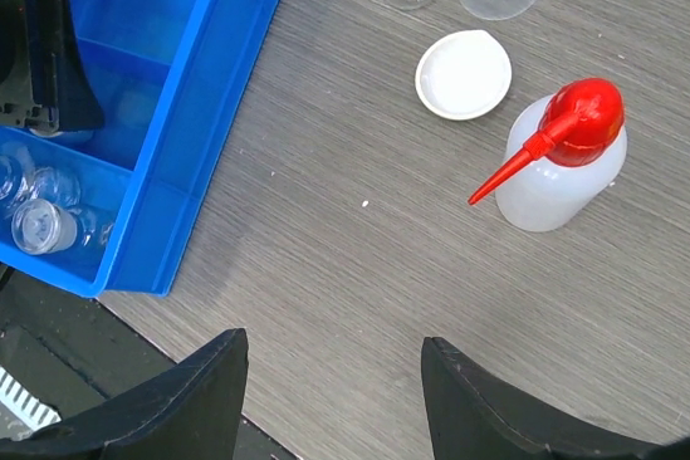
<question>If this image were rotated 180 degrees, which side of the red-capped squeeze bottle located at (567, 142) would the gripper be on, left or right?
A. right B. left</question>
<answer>A</answer>
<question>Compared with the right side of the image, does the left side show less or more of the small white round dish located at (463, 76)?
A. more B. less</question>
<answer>B</answer>
